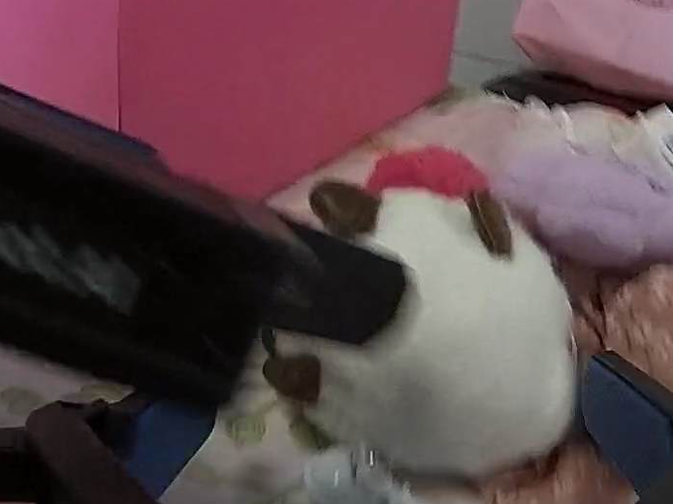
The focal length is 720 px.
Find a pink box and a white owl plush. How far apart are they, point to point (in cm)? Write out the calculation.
Pink box: pixel (248, 39), depth ≈ 28.0 cm
White owl plush: pixel (464, 389), depth ≈ 16.2 cm
Difference across the image ≈ 13.2 cm
Depth difference = 28.0 − 16.2 = 11.8 cm
Total distance = √(difference across the image² + depth difference²) = √(13.2² + 11.8²) = 17.7 cm
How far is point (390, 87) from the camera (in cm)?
41.3
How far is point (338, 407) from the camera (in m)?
0.171
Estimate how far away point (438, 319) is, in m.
0.162
